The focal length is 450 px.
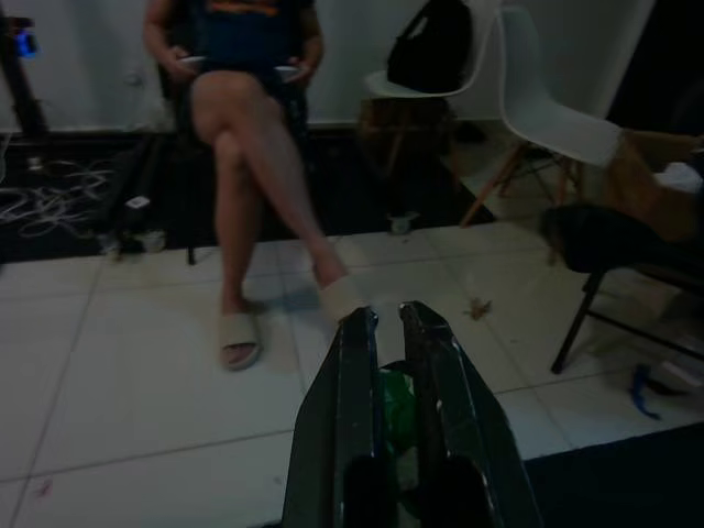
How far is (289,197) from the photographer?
3.134 feet

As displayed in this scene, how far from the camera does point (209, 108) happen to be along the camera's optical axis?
950 millimetres

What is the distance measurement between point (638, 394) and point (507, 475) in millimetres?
1193

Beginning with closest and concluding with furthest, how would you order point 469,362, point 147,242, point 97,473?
point 469,362, point 97,473, point 147,242

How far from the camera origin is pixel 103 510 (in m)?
0.789

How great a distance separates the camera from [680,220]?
0.789m

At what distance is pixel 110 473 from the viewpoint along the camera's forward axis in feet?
2.746

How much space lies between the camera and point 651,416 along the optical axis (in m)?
0.985

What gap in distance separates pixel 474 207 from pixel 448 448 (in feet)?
5.114

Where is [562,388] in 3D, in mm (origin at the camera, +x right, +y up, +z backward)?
(485, -297, -1038)

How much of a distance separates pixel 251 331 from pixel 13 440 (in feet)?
1.639

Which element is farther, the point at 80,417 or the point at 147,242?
the point at 147,242

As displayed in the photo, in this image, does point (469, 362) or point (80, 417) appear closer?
point (469, 362)

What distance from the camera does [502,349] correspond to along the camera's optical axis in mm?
1131

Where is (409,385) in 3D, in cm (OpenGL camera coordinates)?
(1.1, -2.4, -8.8)

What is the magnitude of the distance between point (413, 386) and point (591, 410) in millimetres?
1084

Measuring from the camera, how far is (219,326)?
107.4 cm
